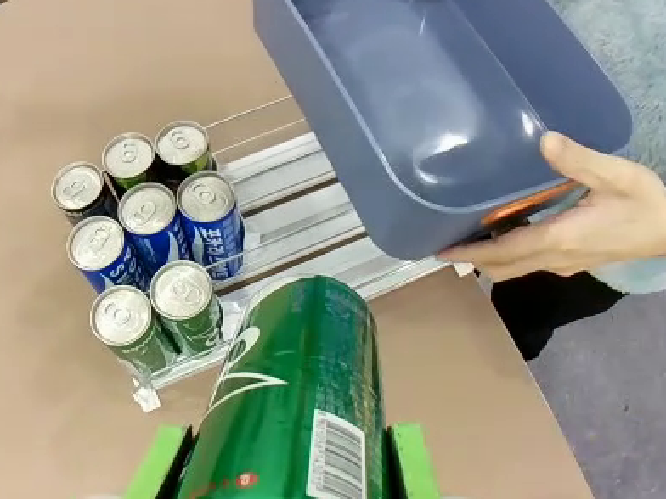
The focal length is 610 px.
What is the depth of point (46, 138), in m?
0.723
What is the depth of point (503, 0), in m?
0.450
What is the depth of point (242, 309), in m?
0.628
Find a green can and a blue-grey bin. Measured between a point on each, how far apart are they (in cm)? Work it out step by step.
Green can: pixel (124, 321), depth ≈ 48.4 cm
Blue-grey bin: pixel (425, 60), depth ≈ 49.9 cm
Offset in the image plane ≈ 33.9 cm
Depth offset = 49.9 − 48.4 = 1.5 cm
Straight-line distance = √(offset in the image plane² + depth offset²) = √(33.9² + 1.5²) = 33.9 cm
